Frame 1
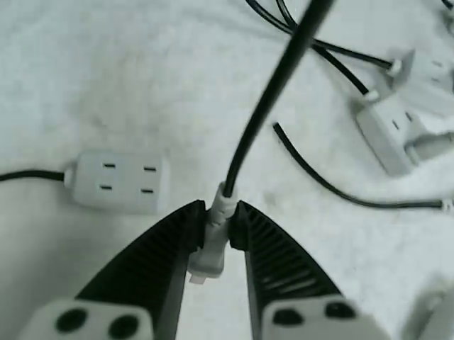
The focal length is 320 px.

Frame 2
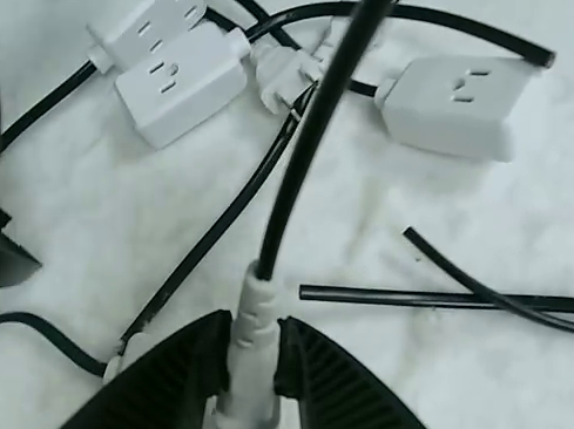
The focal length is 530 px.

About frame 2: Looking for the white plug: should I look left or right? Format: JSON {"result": "right"}
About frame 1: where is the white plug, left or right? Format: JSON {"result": "left"}
